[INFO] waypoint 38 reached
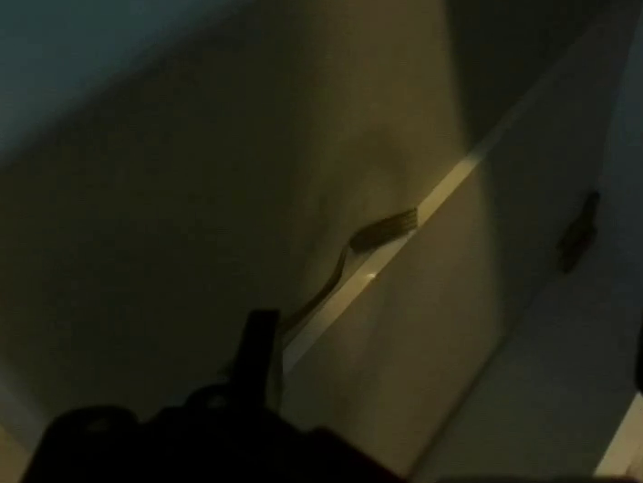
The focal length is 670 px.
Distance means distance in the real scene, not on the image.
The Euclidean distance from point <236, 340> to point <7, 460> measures 24.6 inches.
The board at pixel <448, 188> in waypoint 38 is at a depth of 19.4 inches.
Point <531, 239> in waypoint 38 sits 29.1 inches from the camera.
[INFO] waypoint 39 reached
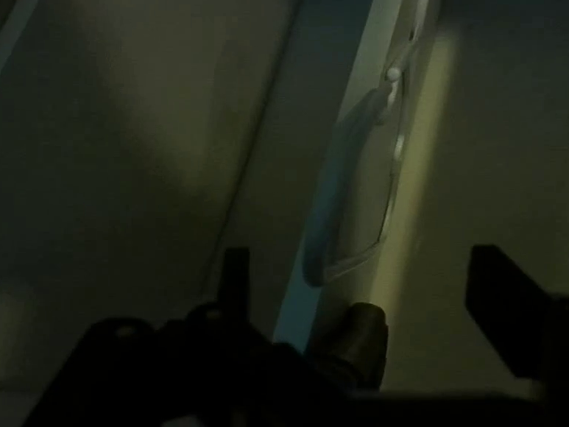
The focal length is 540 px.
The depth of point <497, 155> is 24.4 inches.
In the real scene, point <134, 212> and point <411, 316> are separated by 12.5 inches, point to point.
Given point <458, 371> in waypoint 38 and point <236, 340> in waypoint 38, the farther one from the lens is point <458, 371> in waypoint 38.
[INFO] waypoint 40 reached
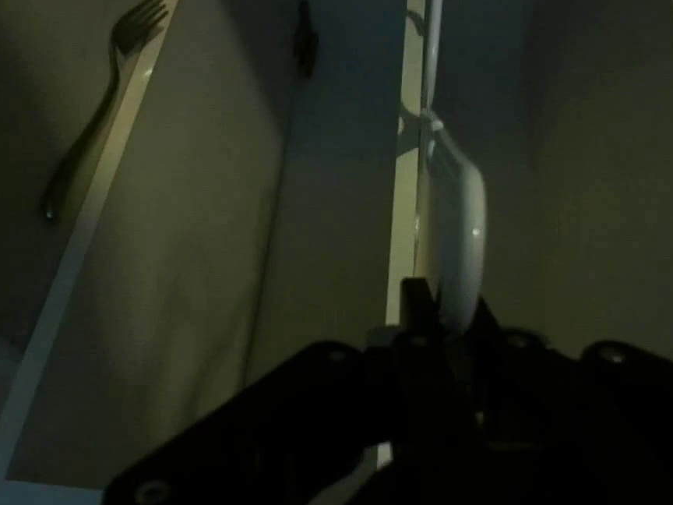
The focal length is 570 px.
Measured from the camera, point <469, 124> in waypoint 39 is 25.1 inches away.
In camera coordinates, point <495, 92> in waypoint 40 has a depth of 34.4 inches.
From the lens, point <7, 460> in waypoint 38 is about 33.1 inches away.
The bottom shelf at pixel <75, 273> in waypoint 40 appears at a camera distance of 12.5 inches.
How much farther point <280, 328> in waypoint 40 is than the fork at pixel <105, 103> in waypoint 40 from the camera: 14.8 inches.
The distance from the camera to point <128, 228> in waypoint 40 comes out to 14.7 inches.
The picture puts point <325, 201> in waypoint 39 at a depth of 8.6 inches.
